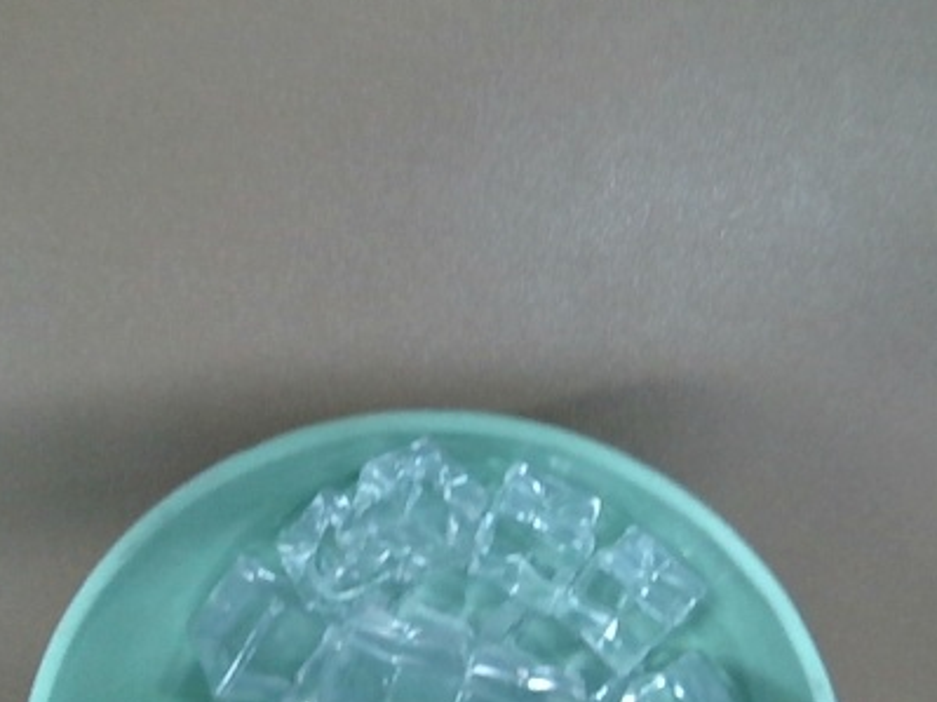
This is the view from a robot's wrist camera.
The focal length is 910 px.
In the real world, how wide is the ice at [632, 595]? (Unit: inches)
0.9in.
